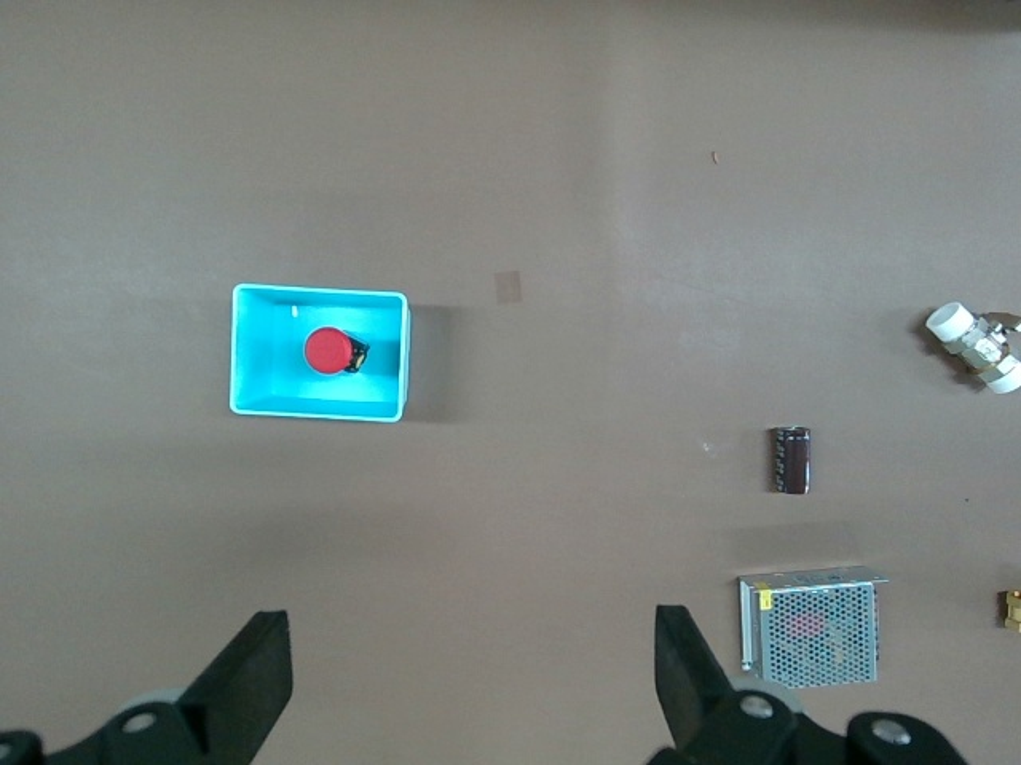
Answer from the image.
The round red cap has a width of 4 centimetres.
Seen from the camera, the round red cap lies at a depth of 50 centimetres.
